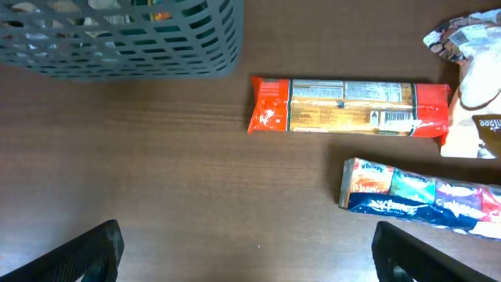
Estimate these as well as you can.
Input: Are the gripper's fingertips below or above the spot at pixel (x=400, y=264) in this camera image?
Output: Above.
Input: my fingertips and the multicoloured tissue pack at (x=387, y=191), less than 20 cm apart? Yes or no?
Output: No.
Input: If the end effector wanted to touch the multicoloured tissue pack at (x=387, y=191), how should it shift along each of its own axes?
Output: Right 17.9 cm, down 12.5 cm, forward 20.1 cm.
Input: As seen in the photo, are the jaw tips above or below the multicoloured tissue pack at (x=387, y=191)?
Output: Below.
